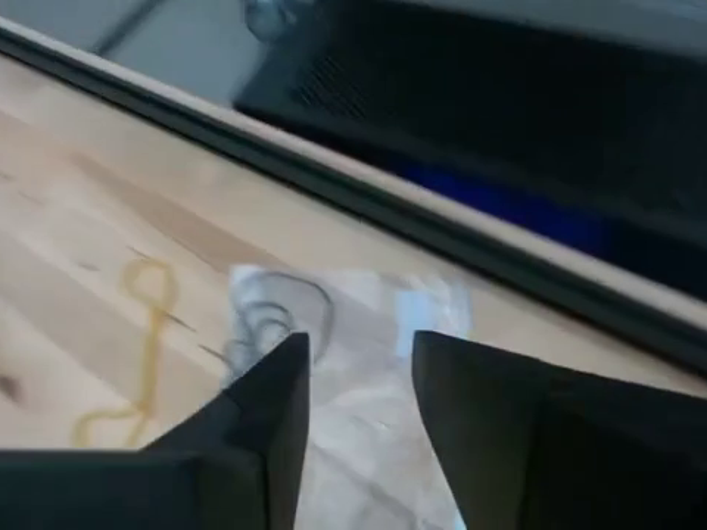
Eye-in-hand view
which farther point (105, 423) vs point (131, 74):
point (131, 74)
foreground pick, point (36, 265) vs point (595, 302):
point (595, 302)
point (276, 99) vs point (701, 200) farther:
point (276, 99)
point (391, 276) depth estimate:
32 centimetres
